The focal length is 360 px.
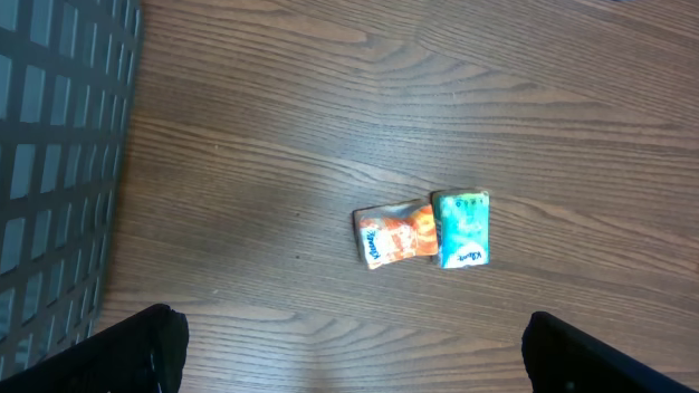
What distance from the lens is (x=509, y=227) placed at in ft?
1.28

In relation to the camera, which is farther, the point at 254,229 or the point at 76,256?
the point at 254,229

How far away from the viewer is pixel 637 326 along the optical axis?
1.413 ft

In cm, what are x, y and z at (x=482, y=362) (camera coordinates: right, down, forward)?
(15.1, 18.8, 40.6)

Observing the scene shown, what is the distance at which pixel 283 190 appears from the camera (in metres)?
0.35

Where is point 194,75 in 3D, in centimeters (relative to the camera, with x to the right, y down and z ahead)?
(-14.0, -11.0, 32.9)

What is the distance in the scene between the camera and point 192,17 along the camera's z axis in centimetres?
32.3

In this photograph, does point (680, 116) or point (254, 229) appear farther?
point (680, 116)

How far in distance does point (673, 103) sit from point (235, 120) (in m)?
0.48

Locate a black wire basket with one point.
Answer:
[48, 164]

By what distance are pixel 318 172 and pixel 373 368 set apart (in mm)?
219

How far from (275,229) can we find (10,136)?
21.8 cm

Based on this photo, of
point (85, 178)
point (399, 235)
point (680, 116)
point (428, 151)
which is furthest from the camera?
point (680, 116)

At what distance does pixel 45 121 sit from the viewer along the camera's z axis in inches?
7.26

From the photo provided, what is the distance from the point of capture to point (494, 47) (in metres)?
0.36

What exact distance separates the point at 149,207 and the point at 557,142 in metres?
0.42

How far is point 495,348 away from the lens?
0.41 metres

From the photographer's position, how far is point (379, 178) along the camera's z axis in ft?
1.19
